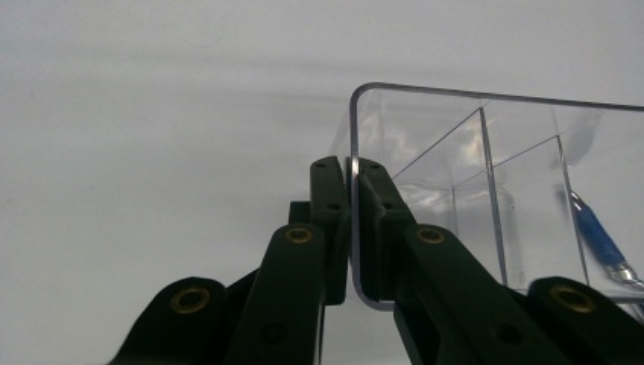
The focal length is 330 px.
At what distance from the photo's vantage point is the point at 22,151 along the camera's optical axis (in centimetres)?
17.0

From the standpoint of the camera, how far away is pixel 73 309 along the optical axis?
0.159 metres

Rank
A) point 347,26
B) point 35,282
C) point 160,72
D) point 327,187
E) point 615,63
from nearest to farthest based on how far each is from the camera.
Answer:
1. point 327,187
2. point 35,282
3. point 160,72
4. point 347,26
5. point 615,63

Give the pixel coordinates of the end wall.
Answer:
(353, 228)

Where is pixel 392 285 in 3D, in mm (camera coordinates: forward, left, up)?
(82, -18, -25)

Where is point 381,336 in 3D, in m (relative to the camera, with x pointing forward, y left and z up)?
(0.179, -0.032, -0.084)

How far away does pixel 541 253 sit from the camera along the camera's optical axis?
7.96 inches

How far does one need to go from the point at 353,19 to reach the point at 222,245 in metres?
0.164

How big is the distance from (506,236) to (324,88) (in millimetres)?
144

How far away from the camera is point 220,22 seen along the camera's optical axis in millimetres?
202

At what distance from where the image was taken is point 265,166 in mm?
188

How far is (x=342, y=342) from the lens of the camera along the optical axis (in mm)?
175

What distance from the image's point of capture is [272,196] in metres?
0.185

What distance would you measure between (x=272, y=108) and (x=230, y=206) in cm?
6.2

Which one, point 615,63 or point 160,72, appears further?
point 615,63

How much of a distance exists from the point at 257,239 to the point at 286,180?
0.037 metres

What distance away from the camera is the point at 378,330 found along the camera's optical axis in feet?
0.588

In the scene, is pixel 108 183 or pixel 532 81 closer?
pixel 108 183
